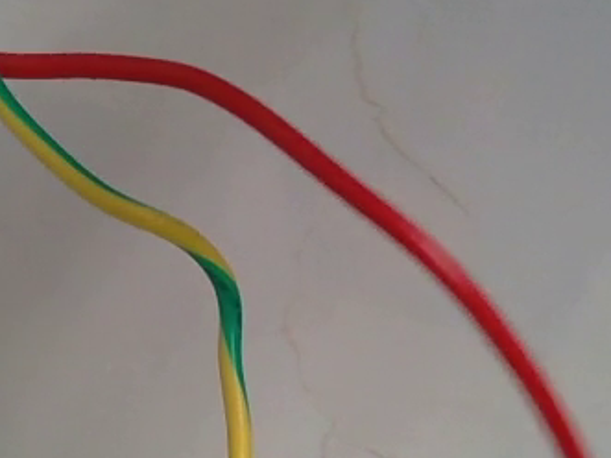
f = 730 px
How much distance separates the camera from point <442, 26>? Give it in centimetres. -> approximately 42.0 cm
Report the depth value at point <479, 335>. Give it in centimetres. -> approximately 30.6 cm
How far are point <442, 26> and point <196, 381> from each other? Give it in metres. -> approximately 0.249 m
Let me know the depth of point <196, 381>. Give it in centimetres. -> approximately 29.0 cm
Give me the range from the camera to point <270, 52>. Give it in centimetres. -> approximately 40.5 cm
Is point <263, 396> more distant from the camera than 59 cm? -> no
